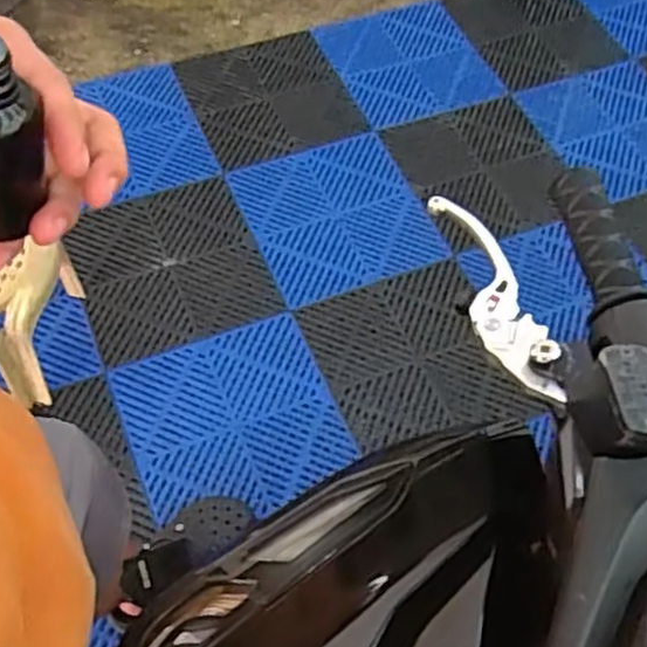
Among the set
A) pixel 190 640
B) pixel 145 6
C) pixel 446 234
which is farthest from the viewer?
pixel 145 6

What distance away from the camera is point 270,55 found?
1.92m

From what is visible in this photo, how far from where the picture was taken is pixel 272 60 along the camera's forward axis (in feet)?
6.29

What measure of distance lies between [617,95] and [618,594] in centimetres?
186.9

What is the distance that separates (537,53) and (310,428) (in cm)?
128.8

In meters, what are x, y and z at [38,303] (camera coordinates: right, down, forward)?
(-0.477, -0.033, 1.271)

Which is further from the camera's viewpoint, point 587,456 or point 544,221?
point 544,221

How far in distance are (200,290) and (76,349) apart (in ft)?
0.92

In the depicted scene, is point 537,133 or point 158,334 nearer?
point 158,334

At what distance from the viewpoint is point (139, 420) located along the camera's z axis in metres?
1.47

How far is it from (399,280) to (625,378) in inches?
51.02

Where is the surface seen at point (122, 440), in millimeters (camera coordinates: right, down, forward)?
(-376, 218, 1444)

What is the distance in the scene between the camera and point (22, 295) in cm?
125.6

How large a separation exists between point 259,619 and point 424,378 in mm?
1103

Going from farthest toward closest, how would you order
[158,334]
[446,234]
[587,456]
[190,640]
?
[446,234]
[158,334]
[190,640]
[587,456]

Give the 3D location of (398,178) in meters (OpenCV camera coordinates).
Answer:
(0.175, -0.342, 1.833)

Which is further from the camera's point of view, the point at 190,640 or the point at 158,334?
the point at 158,334

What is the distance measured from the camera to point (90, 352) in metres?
1.51

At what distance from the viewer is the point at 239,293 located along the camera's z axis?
1.63 m

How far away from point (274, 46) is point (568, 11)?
2.842ft

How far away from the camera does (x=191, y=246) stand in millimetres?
1662

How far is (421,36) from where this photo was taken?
6.615 feet

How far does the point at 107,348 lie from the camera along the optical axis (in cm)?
151.8
